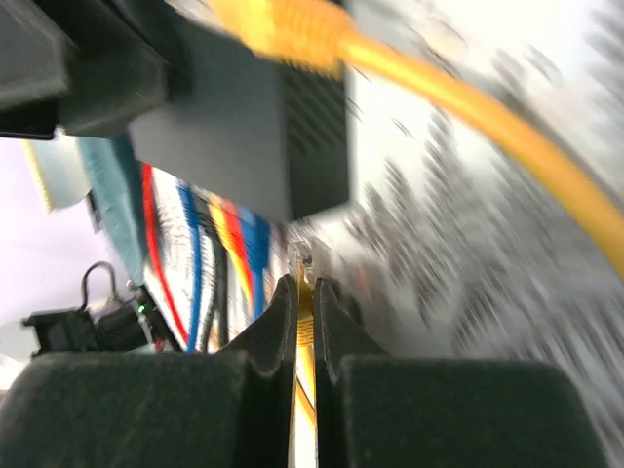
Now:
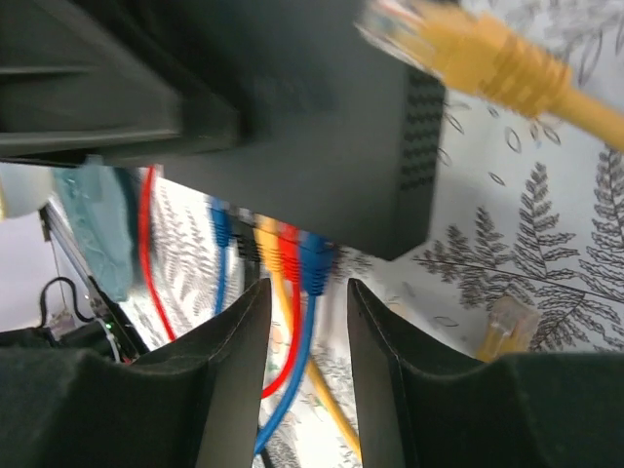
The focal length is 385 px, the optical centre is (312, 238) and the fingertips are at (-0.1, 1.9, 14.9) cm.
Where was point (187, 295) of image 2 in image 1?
[189, 277]
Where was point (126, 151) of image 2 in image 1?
[79, 117]
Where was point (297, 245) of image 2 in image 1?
[240, 220]
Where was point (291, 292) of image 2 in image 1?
[242, 266]
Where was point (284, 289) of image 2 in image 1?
[238, 264]
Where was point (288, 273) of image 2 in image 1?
[236, 247]
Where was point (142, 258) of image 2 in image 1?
[149, 241]
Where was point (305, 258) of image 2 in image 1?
[245, 233]
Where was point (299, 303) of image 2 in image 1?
[252, 274]
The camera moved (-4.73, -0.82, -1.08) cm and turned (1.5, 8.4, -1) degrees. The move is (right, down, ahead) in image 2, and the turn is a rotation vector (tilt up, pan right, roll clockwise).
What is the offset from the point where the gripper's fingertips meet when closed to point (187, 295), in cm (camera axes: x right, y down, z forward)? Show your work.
Same point in image 1: (189, 277)
Lens distortion: small
With the camera's turn undone = (189, 277) rotated by (-1.5, -8.4, 1) degrees = (122, 287)
Disparity in x = 122 - 187 = -65 px
Pixels from centre = 122 - 312 = -190 px
Depth = (focal length * move right - pixels from centre * move ahead) / disparity = (385 * (-4.73) - (-190) * (-1.08)) / (-65) = (-1821.05 - 205.2) / (-65) = -2026.25 / (-65) = 31.2 cm
Right of the camera = (x - centre x) * depth / focal length = (187 - 312) * 31.2 / 385 = -10.1 cm
Down from the camera = (y - centre y) * depth / focal length = (295 - 238) * 31.2 / 385 = 4.6 cm
Offset = (right, down, depth) - fingertips = (-10.1, 4.6, 31.2) - (-0.1, 1.9, 14.9) = (-10.0, 2.7, 16.3) cm
Between the fingers? no
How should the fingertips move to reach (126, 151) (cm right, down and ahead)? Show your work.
Same point in image 1: (79, 117)
Lens distortion: small
With the camera's turn undone = (79, 117) rotated by (-1.5, -8.4, 1) degrees = (-1, 111)
Disparity in x = -1 - 126 = -127 px
Pixels from centre = -1 - 312 = -313 px
Depth = (focal length * move right - pixels from centre * move ahead) / disparity = (385 * (-4.73) - (-313) * (-1.08)) / (-127) = (-1821.05 - 338.04) / (-127) = -2159.09 / (-127) = 17.0 cm
Right of the camera = (x - centre x) * depth / focal length = (126 - 312) * 17.0 / 385 = -8.2 cm
Down from the camera = (y - centre y) * depth / focal length = (151 - 238) * 17.0 / 385 = -3.8 cm
Offset = (right, down, depth) - fingertips = (-8.2, -3.8, 17.0) - (-0.1, 1.9, 14.9) = (-8.1, -5.7, 2.1) cm
Between the fingers? no
